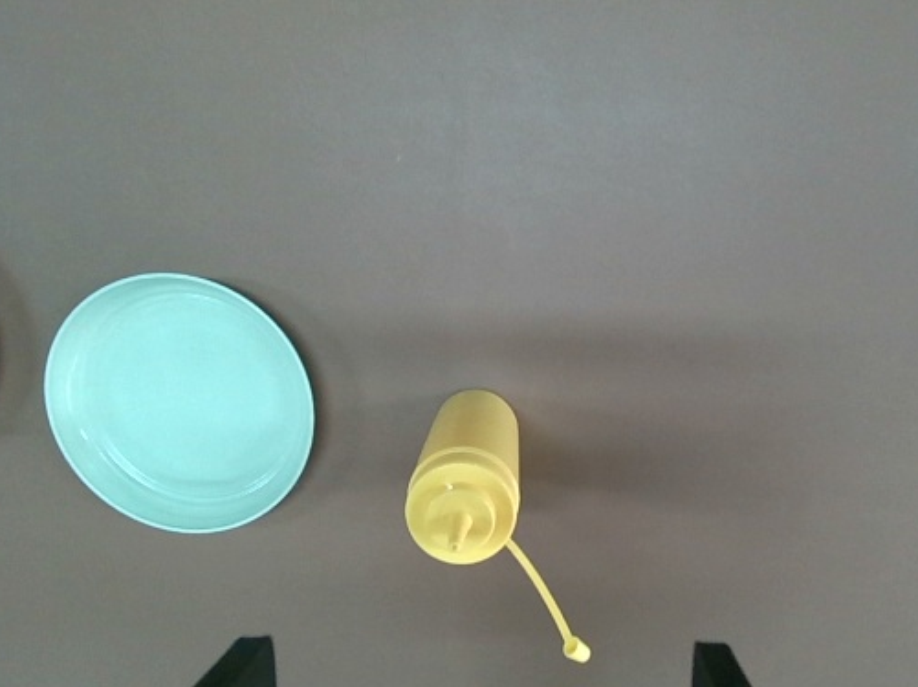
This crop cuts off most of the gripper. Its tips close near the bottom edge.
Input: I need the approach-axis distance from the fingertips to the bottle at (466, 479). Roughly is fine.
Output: 22 cm.
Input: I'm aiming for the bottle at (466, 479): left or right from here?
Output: Left.
